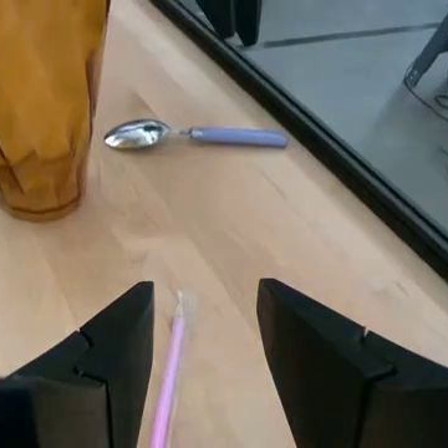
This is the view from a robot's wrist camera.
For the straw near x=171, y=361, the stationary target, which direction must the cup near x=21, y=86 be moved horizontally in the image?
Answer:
right
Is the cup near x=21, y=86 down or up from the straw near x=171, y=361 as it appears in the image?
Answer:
up
